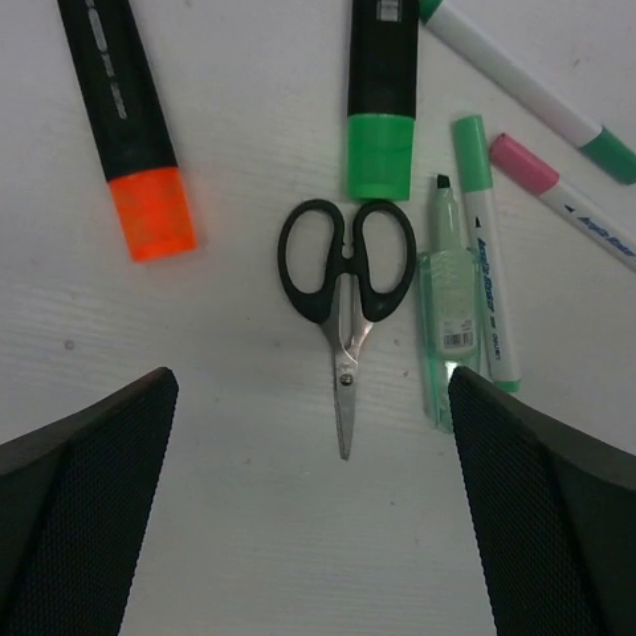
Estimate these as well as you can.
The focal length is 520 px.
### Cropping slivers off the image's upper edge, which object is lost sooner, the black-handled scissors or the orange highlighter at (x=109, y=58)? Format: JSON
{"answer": "the orange highlighter"}

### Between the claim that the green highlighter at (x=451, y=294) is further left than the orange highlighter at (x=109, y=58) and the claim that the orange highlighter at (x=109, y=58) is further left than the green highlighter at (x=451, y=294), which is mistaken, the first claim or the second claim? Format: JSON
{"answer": "the first claim"}

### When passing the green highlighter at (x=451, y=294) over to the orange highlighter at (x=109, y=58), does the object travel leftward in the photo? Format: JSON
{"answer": "yes"}

